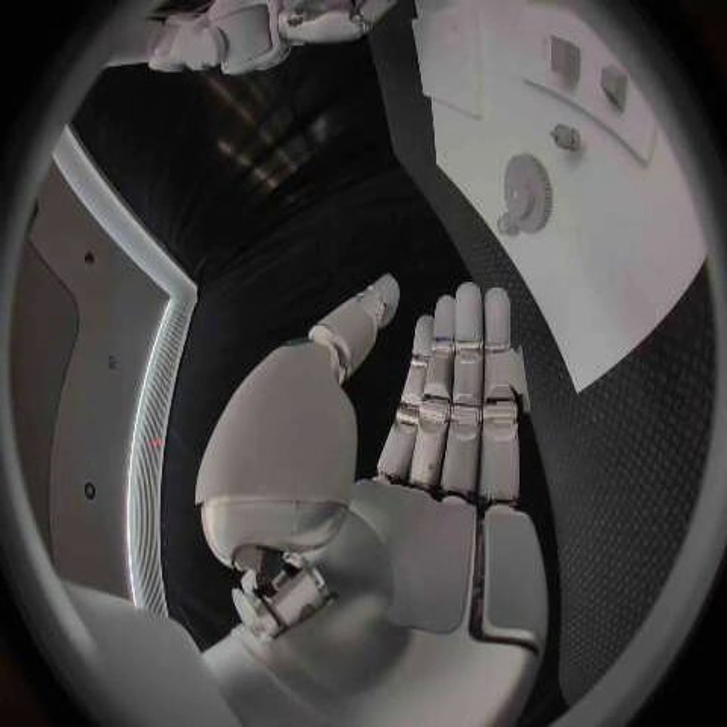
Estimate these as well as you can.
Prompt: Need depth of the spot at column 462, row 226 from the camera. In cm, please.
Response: approx. 31.9 cm

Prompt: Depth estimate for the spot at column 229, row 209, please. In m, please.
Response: approx. 1.198 m

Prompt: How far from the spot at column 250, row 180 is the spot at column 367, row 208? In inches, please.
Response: approx. 34.9 in

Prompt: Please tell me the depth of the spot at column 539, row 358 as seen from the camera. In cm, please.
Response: approx. 20.3 cm

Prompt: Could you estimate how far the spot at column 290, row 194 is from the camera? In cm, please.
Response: approx. 135.0 cm

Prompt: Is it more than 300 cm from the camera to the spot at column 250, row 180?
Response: no

